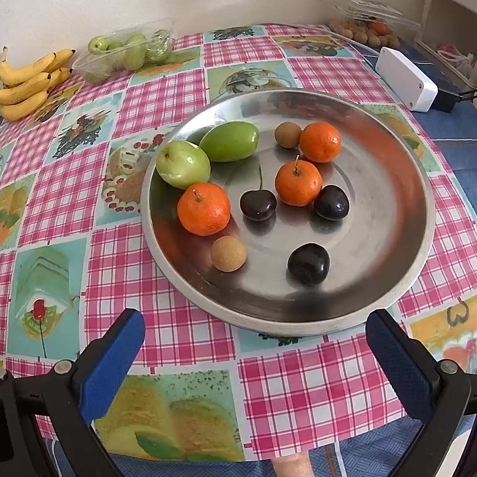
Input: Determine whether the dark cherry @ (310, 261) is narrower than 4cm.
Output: Yes
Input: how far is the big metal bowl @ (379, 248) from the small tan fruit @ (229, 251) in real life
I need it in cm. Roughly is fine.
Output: I'd say 12cm.
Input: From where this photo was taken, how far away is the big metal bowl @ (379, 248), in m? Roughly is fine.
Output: 0.19m or so.
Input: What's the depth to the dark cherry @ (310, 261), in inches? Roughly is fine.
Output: About 7in from the camera.
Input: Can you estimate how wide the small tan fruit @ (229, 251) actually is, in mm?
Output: About 25mm across.
